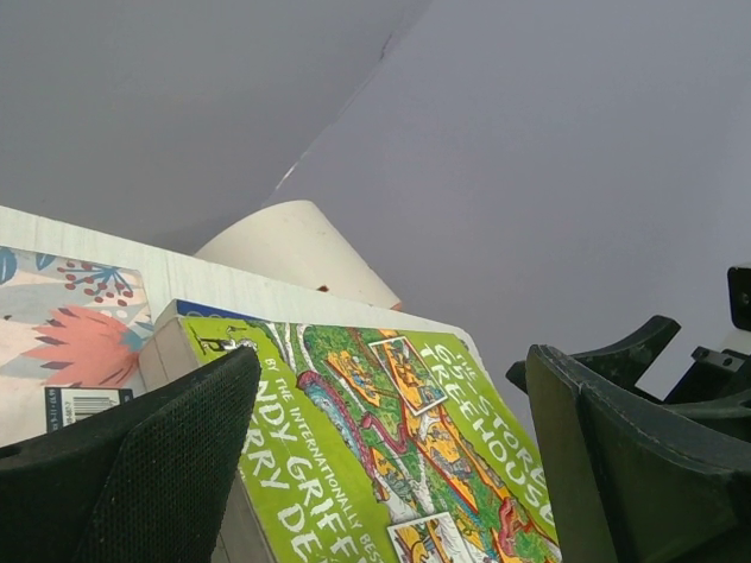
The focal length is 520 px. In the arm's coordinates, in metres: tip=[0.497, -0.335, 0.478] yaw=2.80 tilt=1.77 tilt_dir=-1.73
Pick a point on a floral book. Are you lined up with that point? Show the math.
Floral book: at (31, 323)
Spot straight below the gripper: (305, 428)
Error right in the picture ≈ -0.084 m
Error up in the picture ≈ 0.005 m
Picture right, in the arm's axes = (cos(yaw), sin(yaw)) = (cos(2.80), sin(2.80)) = (-0.942, 0.335)
Picture up, in the arm's axes = (-sin(yaw), cos(yaw)) = (-0.335, -0.942)
Move = error right × picture right + error up × picture up = -0.084 × (-0.942, 0.335) + 0.005 × (-0.335, -0.942) = (0.077, -0.033) m
New position = tip + move = (0.497, -0.335) + (0.077, -0.033) = (0.574, -0.368) m
Distance to move = √(0.077² + (-0.033)²) = 0.084 m
Lined up (within 0.02 m)? 0.084 ≥ 0.02, so no
